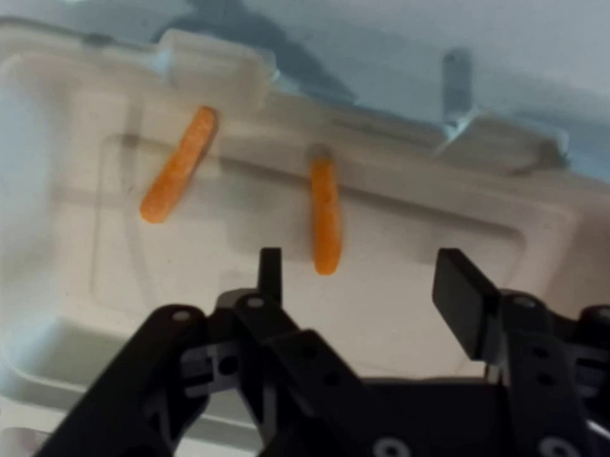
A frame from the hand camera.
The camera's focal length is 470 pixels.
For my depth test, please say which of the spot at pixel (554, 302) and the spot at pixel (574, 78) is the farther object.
the spot at pixel (554, 302)

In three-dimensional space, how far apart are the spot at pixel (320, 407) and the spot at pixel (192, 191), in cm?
10.9 cm

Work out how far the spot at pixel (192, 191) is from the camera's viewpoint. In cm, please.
16.9 cm

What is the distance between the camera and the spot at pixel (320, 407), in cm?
8.0 cm

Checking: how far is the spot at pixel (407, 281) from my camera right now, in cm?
18.7 cm

